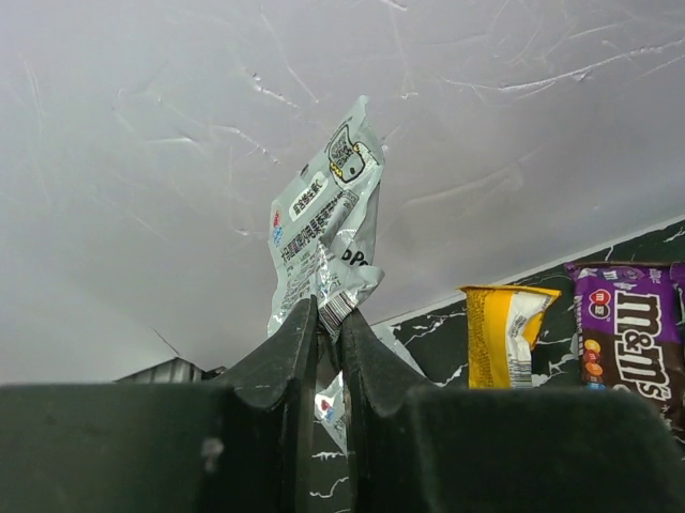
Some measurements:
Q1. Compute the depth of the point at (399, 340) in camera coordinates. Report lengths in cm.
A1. 34 centimetres

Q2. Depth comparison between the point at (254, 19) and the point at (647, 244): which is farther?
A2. The point at (647, 244)

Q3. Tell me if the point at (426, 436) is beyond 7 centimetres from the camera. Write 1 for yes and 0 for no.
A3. 0

